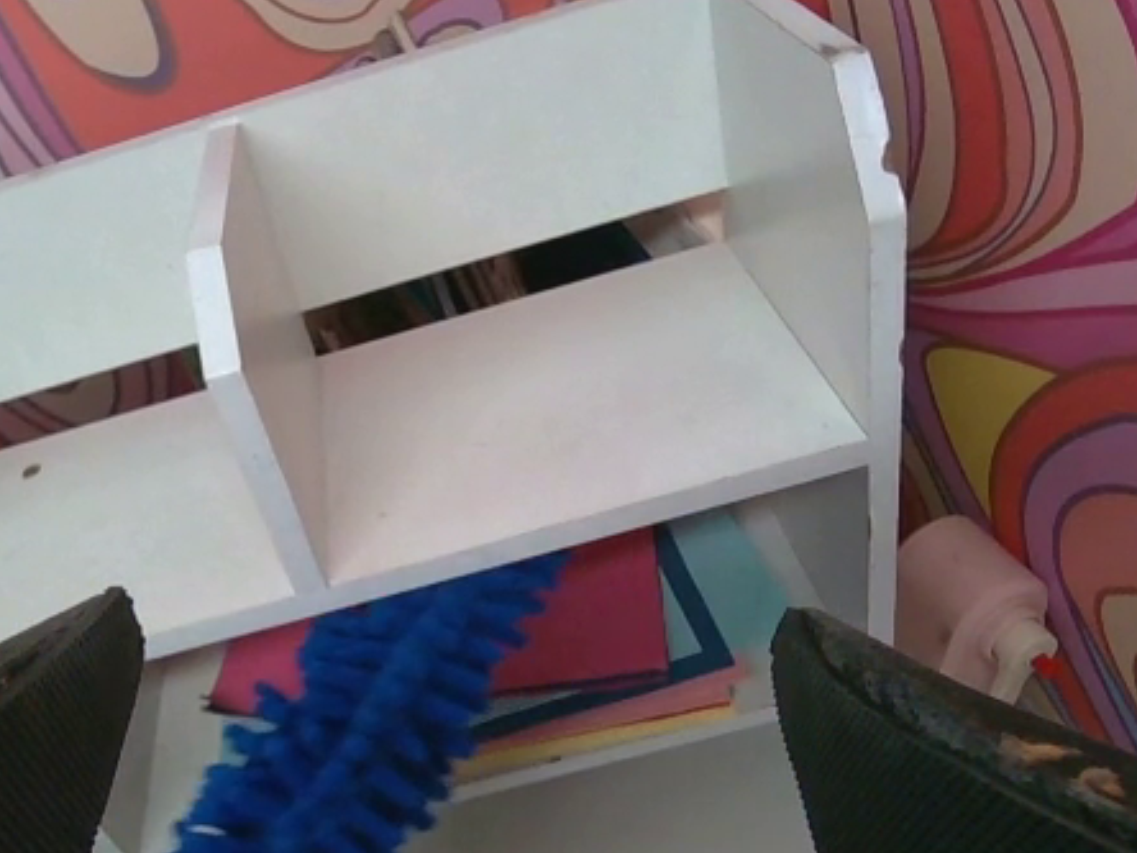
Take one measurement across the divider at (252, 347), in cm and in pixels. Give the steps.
Physical size ≈ 13.3 cm
Edge pixels: (199, 179), (324, 572)
Size in the image = sqrt((324 - 199)^2 + (572 - 179)^2) = 412 px
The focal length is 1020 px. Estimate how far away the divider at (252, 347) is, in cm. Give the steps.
Depth = focal length * physical size / size in the image = 1020 * 13.3 / 412 = 32.9 cm
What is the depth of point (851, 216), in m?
0.285
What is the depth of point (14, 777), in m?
0.109
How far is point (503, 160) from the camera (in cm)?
38.9
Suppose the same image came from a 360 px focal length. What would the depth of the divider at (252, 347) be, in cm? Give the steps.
Depth = focal length * physical size / size in the image = 360 * 13.3 / 412 = 11.6 cm
